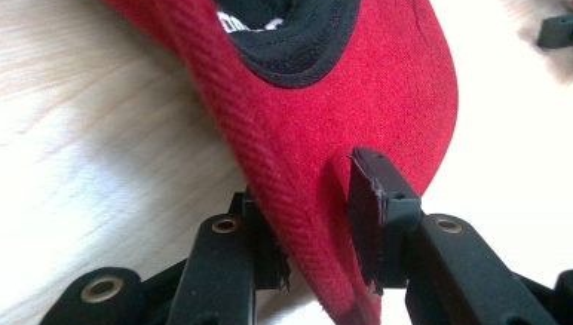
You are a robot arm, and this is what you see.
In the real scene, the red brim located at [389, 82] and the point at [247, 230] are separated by 0.133 meters, point to point.
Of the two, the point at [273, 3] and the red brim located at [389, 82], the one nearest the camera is the point at [273, 3].
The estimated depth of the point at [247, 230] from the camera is 0.072 meters.
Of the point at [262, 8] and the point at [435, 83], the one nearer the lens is the point at [262, 8].
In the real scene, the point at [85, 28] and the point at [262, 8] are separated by 0.074 meters, point to point.
